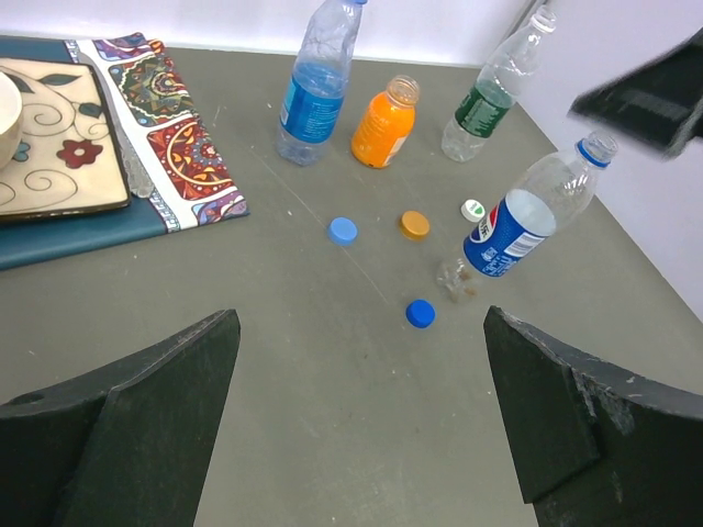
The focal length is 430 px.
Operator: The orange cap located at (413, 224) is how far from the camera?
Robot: 21 in.
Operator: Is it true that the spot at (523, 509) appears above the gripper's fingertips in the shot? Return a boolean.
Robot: False.
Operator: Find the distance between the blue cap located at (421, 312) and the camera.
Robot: 18 in.
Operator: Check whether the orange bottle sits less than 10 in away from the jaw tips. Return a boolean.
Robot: False
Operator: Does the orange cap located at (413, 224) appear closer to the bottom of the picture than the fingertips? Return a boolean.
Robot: False.
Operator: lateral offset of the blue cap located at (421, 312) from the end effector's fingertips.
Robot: Right 3 in.
